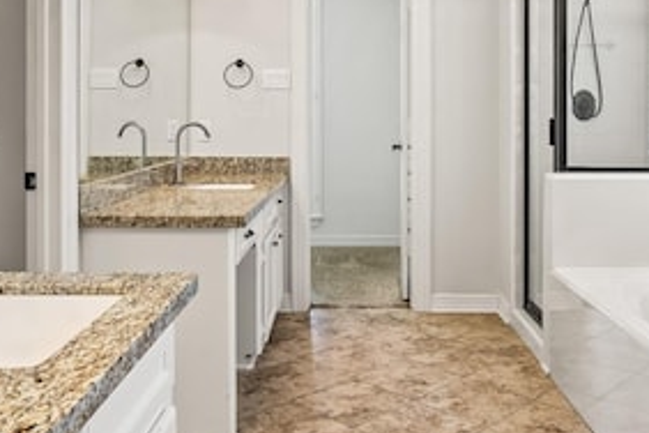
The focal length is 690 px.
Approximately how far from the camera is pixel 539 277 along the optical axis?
3.39 m

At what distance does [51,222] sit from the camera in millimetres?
2240

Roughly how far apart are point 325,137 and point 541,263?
3238 mm

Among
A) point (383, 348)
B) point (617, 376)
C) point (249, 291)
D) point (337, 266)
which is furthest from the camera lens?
point (337, 266)

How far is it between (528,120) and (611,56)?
0.60 meters

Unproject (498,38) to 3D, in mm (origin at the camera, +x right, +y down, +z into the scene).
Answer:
(1008, -1037, 3841)

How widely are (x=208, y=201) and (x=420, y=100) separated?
1.60m

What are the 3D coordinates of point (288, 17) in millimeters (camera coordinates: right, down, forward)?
(-204, -1165, 3900)

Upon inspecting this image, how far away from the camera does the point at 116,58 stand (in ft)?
9.08

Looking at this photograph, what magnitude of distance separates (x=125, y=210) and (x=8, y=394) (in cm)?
174

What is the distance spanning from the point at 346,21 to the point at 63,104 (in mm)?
4188

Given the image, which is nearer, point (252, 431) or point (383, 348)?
point (252, 431)

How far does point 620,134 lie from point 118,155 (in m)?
2.23

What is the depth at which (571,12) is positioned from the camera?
3.07 metres

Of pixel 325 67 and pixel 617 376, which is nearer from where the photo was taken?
pixel 617 376

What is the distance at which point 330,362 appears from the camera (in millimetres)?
3296

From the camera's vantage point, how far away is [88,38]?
2484 millimetres

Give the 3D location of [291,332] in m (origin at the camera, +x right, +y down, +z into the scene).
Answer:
(-0.17, 0.61, 3.76)

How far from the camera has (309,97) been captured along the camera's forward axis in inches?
156

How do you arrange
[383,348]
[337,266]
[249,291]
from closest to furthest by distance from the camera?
[249,291]
[383,348]
[337,266]

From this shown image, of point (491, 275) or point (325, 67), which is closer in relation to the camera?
point (491, 275)

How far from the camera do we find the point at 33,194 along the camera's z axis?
7.39ft

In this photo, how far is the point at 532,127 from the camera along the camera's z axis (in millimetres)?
3512
